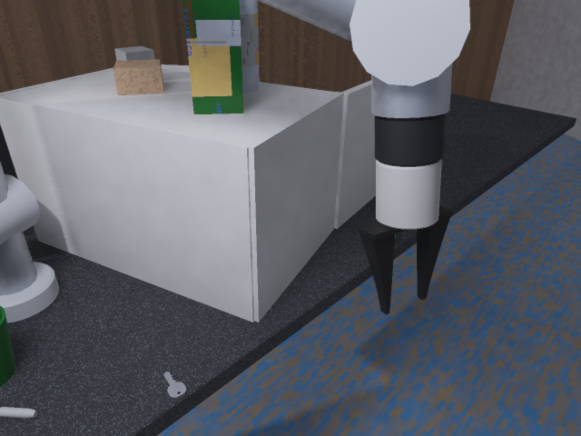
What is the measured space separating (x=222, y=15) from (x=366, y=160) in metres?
0.417

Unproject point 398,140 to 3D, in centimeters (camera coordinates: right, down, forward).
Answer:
(8.7, -6.2, 35.0)

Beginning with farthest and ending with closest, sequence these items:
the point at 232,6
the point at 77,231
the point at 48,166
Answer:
the point at 77,231 > the point at 48,166 > the point at 232,6

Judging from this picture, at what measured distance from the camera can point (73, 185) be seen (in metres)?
0.665

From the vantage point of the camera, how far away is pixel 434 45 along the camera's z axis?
0.304 meters

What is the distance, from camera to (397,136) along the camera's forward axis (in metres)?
0.349

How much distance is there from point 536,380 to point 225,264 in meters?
1.211

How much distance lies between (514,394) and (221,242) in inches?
45.39

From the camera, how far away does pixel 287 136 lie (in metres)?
0.557

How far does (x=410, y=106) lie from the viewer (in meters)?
0.335

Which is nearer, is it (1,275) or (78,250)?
(1,275)

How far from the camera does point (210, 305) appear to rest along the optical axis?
64.4 cm

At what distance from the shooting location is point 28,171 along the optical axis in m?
0.703

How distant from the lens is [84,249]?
2.396 feet

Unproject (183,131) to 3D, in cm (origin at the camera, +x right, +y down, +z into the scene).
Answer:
(-13.1, -10.6, 53.3)

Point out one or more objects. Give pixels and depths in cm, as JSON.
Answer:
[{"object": "key", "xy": [174, 387], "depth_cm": 51.4}, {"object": "box", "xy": [138, 77], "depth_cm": 66.9}]

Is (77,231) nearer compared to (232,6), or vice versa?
(232,6)

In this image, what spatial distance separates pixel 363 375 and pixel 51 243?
972 mm
